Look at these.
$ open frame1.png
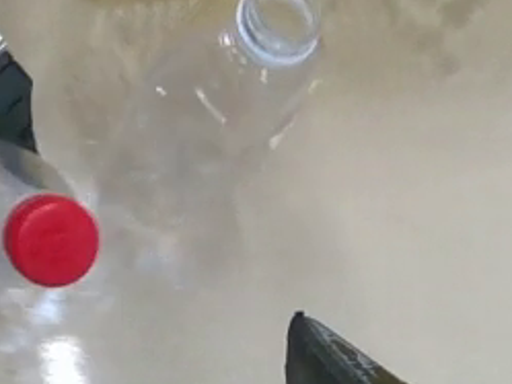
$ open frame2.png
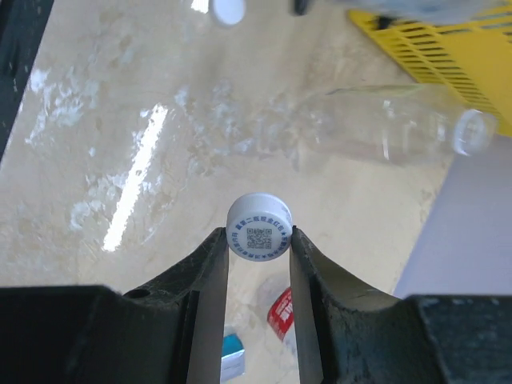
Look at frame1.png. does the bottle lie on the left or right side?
left
